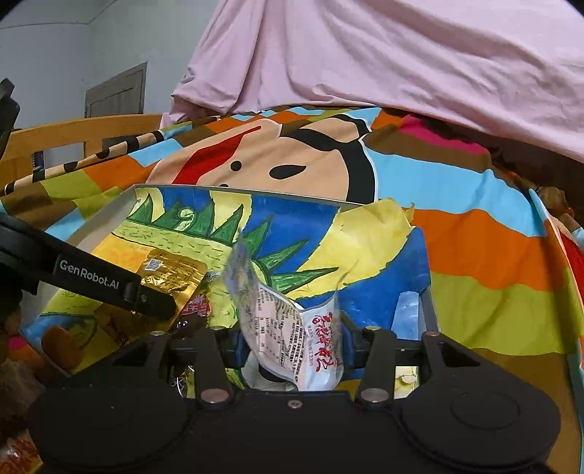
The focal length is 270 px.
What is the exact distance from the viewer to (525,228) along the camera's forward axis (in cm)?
24.6

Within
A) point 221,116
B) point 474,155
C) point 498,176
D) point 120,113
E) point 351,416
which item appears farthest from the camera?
point 120,113

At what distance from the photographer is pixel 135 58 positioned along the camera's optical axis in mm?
1058

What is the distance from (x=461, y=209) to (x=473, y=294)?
0.11 m

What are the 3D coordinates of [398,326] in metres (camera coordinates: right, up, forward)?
(0.076, -0.055, 0.188)

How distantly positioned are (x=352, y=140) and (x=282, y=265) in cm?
22.0

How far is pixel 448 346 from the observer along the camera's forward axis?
76mm

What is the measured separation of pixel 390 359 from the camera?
74mm

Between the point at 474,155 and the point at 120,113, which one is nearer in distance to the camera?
the point at 474,155

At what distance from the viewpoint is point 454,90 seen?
1.119 feet

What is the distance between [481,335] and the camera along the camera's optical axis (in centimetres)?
18.3

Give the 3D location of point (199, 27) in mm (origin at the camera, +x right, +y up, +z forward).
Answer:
(-421, 989, 839)

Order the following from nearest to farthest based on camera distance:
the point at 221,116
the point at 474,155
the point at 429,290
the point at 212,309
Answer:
the point at 429,290 → the point at 212,309 → the point at 474,155 → the point at 221,116

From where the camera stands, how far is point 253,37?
0.62 meters

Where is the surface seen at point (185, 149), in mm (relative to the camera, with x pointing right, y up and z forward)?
(-163, 152, 364)

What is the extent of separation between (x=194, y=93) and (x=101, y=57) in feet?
5.36

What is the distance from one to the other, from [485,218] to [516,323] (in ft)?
0.42

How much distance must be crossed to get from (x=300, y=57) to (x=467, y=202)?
54.3 centimetres

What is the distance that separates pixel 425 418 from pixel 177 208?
0.34 m

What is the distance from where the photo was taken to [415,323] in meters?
0.18

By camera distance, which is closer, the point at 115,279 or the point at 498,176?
the point at 115,279

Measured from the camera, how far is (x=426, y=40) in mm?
358

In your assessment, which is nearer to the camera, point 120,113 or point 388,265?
point 388,265
